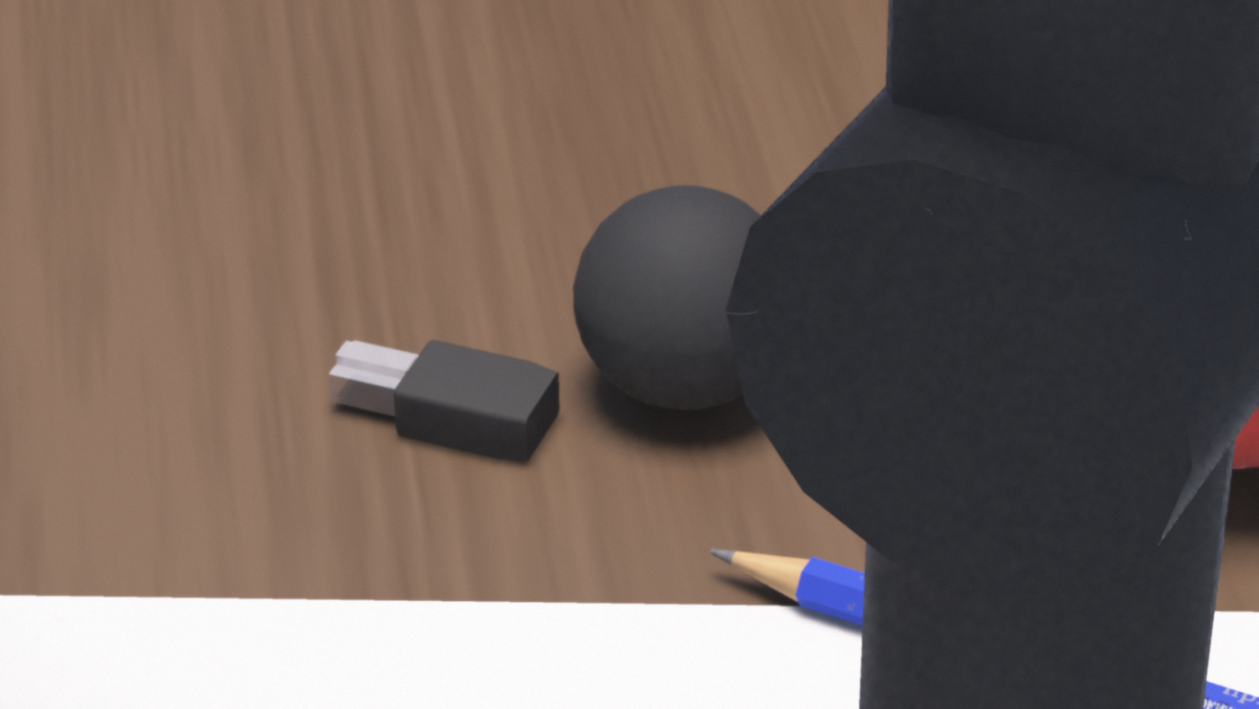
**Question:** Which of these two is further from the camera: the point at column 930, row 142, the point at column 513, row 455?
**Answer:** The point at column 513, row 455

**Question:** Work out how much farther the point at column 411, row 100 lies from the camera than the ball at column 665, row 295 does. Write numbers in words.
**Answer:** Twelve centimetres

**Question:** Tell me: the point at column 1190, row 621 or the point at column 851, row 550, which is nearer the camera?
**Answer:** The point at column 1190, row 621

